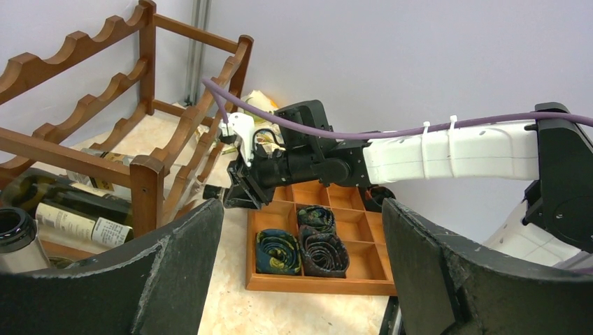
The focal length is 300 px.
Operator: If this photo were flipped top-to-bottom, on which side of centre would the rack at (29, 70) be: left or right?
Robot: Left.
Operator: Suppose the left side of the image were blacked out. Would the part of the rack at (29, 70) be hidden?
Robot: Yes.
